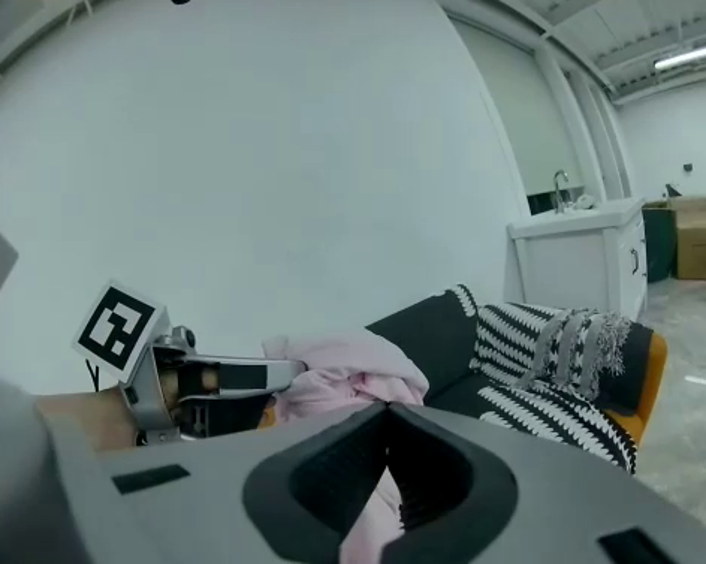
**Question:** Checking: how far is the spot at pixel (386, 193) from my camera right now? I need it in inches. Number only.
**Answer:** 29.2

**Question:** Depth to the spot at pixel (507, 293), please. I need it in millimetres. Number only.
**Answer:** 870

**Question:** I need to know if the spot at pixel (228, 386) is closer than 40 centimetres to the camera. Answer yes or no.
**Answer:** Yes

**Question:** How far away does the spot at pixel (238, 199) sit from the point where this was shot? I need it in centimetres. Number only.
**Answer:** 64.1

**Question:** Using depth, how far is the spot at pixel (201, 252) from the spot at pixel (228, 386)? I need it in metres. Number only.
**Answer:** 0.592

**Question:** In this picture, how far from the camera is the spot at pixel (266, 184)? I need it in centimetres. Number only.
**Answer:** 65.8

